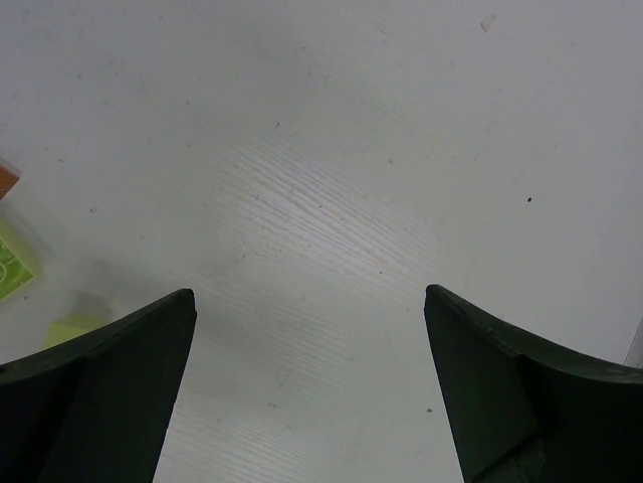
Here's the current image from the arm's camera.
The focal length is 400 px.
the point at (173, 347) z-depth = 127 mm.
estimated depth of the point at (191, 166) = 259 mm.
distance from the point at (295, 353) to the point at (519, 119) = 261 mm.
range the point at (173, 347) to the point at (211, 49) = 213 mm.
